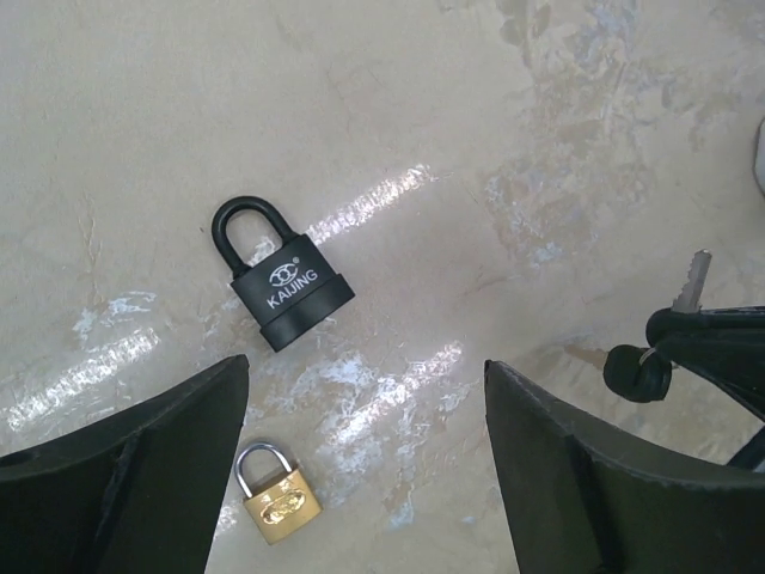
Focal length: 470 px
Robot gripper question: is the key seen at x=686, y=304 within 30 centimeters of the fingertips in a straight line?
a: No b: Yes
b
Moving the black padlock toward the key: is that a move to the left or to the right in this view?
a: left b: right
b
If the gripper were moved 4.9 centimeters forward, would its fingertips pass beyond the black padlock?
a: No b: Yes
a
